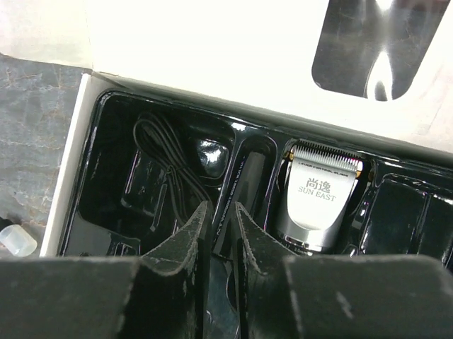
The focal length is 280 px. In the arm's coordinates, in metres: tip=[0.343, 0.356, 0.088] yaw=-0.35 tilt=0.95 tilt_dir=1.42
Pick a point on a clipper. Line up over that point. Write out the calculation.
Clipper: at (321, 176)
Going straight down, the gripper lands at: (232, 205)
Error right in the picture ≈ 0.053 m
Error up in the picture ≈ 0.017 m
Picture right, in the arm's axes = (cos(yaw), sin(yaw)) = (cos(-0.35), sin(-0.35)) = (0.939, -0.343)
Picture up, in the arm's axes = (-sin(yaw), cos(yaw)) = (0.343, 0.939)
Move = error right × picture right + error up × picture up = 0.053 × (0.939, -0.343) + 0.017 × (0.343, 0.939) = (0.056, -0.002) m
New position = tip + move = (0.343, 0.356) + (0.056, -0.002) = (0.399, 0.354) m
Distance to move = √(0.056² + (-0.002)²) = 0.056 m
Lined up before moving (within 0.02 m)? 0.056 ≥ 0.02, so no
